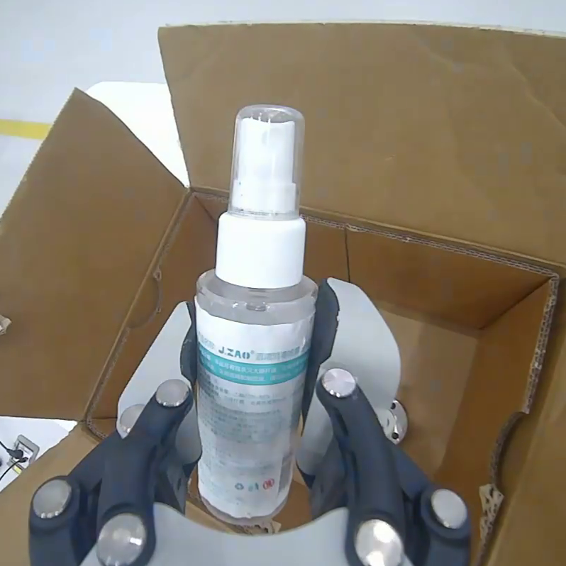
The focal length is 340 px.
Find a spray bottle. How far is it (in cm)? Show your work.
Location: (257, 301)
Edges: (195, 307), (312, 321)
Size in pixels = √((312 - 195)² + (321 - 307)²) = 118 px
Actual size ≈ 3.7 cm
Distance from the camera = focal length × actual size / size in pixels = 340 × 3.7 / 118 = 10.7 cm
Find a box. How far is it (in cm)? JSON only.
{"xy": [474, 166], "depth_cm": 18.6}
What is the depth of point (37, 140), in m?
1.604
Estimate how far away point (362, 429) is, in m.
0.078
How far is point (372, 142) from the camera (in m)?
0.207
